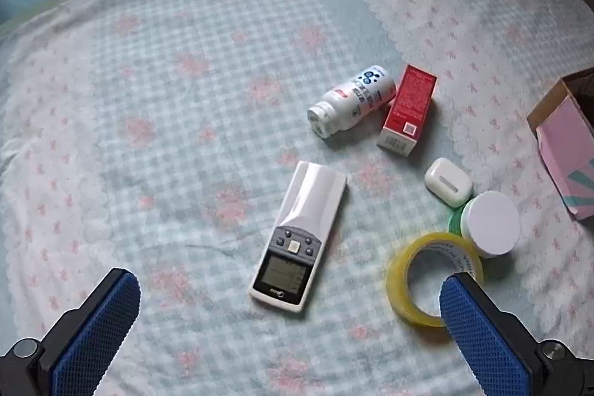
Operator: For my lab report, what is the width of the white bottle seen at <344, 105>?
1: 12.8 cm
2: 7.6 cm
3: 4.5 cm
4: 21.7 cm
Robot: 3
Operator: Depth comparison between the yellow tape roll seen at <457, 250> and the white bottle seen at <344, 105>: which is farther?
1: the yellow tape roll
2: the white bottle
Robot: 2
